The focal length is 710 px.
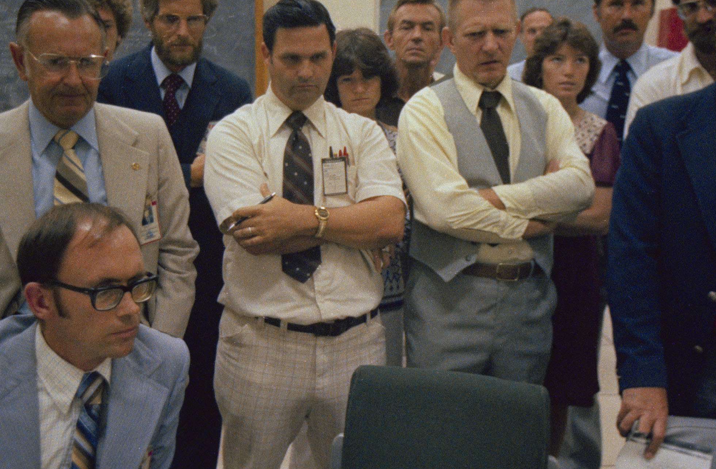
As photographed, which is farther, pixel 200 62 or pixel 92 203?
pixel 200 62

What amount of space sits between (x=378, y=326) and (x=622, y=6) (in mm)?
1635

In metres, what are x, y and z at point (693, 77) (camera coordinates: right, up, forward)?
(1.11, 0.52, 2.36)

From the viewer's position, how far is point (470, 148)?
2042 millimetres

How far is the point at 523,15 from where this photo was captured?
4692 mm

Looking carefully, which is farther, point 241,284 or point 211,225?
point 211,225

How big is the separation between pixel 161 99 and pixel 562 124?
1303 mm

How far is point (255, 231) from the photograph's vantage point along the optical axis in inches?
70.4

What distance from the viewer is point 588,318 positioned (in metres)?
2.46

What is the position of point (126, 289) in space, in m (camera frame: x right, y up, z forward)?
(-0.42, -0.10, 1.30)

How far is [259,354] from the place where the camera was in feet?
6.26

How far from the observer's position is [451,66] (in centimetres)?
512

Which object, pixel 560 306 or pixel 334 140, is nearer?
pixel 334 140

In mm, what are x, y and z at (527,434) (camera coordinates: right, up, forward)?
(345, -407, 1434)

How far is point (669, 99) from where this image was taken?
1.71 meters

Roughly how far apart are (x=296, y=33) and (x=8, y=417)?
1152 millimetres

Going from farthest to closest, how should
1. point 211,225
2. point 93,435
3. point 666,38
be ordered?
point 666,38, point 211,225, point 93,435

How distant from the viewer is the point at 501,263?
2.02 m

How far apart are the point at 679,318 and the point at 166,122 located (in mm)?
1699

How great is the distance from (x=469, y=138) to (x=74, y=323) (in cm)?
121

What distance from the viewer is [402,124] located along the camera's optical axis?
209 cm

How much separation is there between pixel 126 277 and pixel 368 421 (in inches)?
22.9

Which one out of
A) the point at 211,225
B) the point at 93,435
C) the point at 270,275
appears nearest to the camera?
the point at 93,435
